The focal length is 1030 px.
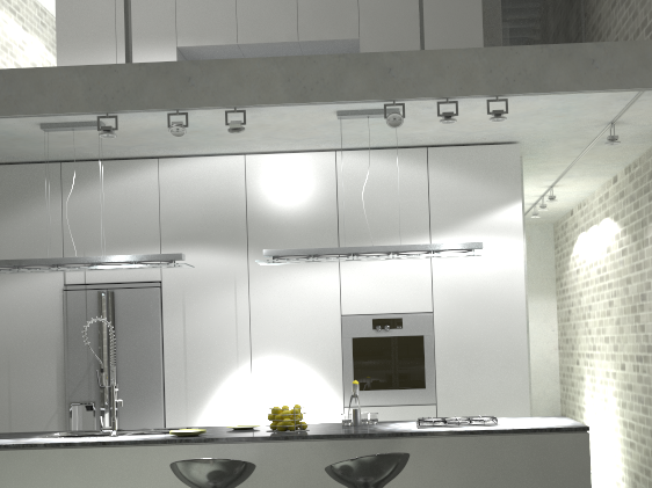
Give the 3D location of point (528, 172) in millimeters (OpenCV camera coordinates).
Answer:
(1827, -647, 9292)

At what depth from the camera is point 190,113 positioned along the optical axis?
262 inches

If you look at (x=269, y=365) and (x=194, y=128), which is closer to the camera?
(x=194, y=128)

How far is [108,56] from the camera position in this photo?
408 inches

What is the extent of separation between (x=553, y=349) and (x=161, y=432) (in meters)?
7.71

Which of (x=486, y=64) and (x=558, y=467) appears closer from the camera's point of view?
(x=558, y=467)

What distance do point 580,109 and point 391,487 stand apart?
2.83 meters

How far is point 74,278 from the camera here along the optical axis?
8.00 metres

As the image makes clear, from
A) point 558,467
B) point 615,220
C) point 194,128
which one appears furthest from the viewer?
point 615,220

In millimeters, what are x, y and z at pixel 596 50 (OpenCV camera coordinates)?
(1665, -1188, 6368)

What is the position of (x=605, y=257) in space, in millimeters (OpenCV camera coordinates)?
(2769, 138, 10144)

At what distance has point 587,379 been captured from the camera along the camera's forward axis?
36.8ft

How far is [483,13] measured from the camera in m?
11.0

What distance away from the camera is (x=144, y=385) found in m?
7.84

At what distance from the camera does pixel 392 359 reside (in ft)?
25.4

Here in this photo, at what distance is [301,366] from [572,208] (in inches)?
208

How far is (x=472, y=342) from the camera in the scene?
25.4ft

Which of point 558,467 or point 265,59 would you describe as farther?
point 265,59

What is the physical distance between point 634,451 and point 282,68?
4.92m

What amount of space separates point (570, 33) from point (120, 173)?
5328 mm

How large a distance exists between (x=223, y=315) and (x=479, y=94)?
8.92 ft

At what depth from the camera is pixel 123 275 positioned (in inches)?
314

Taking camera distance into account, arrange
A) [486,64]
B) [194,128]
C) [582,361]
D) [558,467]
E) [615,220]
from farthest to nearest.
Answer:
[582,361] → [615,220] → [194,128] → [486,64] → [558,467]
